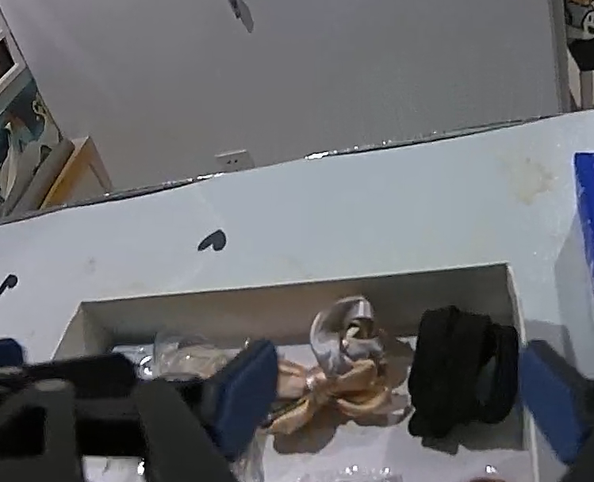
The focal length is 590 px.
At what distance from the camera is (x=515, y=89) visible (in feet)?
3.74

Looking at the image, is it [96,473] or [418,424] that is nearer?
[418,424]

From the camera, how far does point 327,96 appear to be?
4.008 feet

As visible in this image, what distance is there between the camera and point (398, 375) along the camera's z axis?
1.184 ft

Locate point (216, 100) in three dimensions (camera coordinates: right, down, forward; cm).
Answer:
(-18.3, -30.7, 127.4)

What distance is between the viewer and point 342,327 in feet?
1.19

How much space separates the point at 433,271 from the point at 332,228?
150 millimetres

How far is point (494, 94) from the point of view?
1154mm

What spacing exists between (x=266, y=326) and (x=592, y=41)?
1.03 meters

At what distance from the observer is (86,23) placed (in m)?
1.19

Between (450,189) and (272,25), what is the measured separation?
789mm

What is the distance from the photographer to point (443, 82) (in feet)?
3.79

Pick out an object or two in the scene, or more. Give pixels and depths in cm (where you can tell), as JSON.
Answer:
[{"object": "table", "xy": [377, 203], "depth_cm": 49.1}, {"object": "ribbon bow", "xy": [341, 381], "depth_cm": 34.1}, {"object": "tray", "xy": [503, 290]}, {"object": "folded band", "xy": [460, 381]}, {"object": "box", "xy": [305, 300], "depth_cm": 38.7}]

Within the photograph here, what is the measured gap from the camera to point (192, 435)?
7.8cm

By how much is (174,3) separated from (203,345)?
91.3 centimetres

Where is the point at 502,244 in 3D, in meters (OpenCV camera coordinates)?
(0.149, 0.003, 0.411)

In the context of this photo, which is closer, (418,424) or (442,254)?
(418,424)

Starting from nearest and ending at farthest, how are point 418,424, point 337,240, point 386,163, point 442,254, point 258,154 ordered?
point 418,424 → point 442,254 → point 337,240 → point 386,163 → point 258,154
